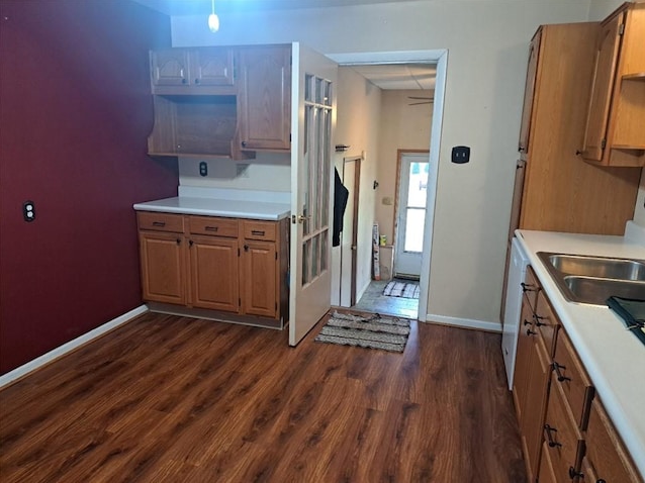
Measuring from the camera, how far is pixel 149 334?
11.1 feet

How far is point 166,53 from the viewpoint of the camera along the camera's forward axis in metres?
3.48

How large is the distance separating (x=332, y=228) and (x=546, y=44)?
6.55 ft

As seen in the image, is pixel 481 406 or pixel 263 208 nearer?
pixel 481 406

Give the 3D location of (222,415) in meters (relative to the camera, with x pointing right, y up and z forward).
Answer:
(-0.52, -0.92, 2.43)

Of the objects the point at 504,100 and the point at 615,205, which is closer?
the point at 615,205

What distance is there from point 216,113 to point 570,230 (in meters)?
2.75

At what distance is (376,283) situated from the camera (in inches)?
303

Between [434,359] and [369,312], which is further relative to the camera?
[369,312]

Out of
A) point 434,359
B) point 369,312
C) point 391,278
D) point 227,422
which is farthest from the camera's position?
point 391,278

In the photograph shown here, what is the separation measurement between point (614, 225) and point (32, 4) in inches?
140

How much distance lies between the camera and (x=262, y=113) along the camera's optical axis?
328 cm

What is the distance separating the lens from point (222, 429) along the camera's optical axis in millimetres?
2314

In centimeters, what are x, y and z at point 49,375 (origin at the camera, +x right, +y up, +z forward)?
(-164, -80, 277)

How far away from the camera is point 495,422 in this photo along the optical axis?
2400mm

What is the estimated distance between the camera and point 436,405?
2552 mm

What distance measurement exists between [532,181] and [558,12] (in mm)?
1215

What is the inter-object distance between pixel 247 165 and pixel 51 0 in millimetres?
1690

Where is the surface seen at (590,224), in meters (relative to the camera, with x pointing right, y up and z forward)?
(1.60, 0.10, 2.74)

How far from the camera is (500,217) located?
3.39 m

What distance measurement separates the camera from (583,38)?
8.31 ft

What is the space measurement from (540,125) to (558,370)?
5.49ft

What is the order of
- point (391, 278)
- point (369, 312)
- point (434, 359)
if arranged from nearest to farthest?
point (434, 359), point (369, 312), point (391, 278)
